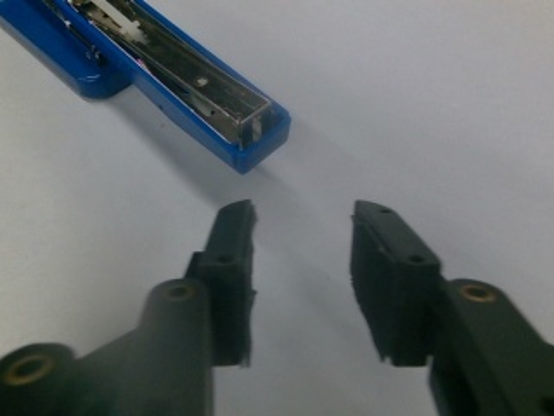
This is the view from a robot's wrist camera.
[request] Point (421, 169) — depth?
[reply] 16 cm
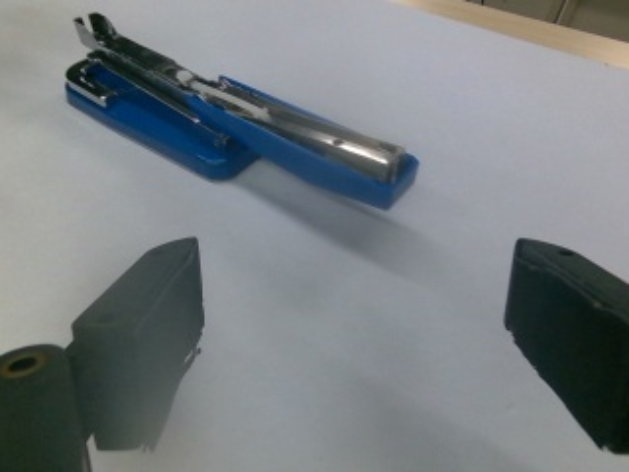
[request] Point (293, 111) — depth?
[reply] 19 cm
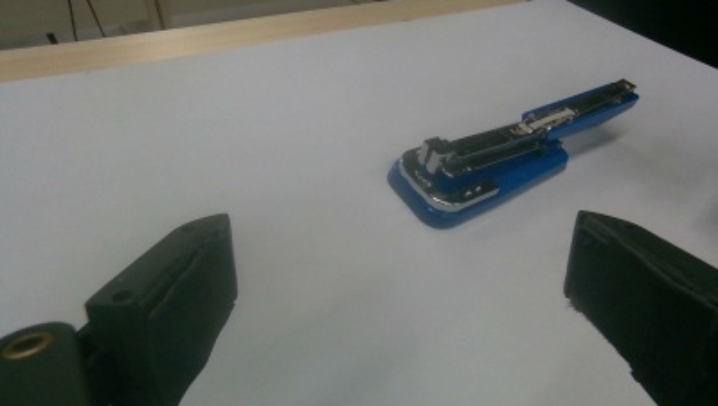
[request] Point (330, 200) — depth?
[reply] 24 cm
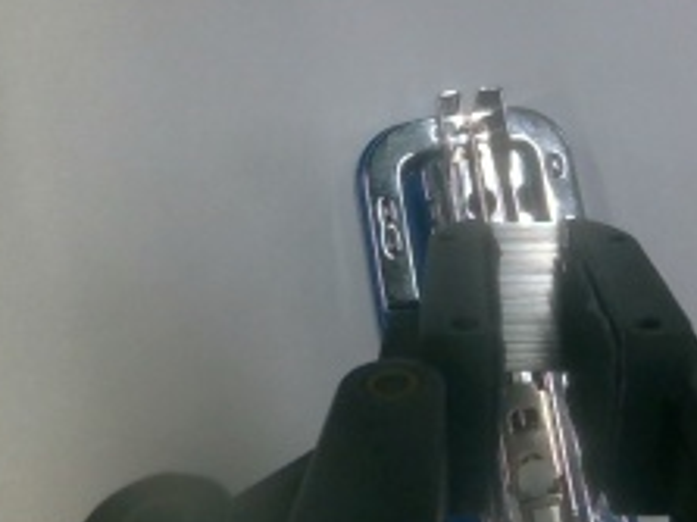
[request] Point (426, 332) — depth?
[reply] 8 cm
